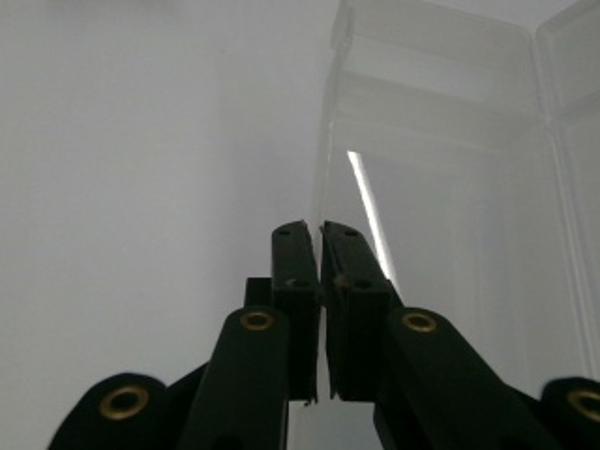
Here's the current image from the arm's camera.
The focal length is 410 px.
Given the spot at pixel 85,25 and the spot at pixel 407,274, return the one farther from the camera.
spot at pixel 85,25
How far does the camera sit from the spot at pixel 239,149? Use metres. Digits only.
0.196
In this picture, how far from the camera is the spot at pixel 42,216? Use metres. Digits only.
0.163
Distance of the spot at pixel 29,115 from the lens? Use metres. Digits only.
0.183
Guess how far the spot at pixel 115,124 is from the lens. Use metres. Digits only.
0.189
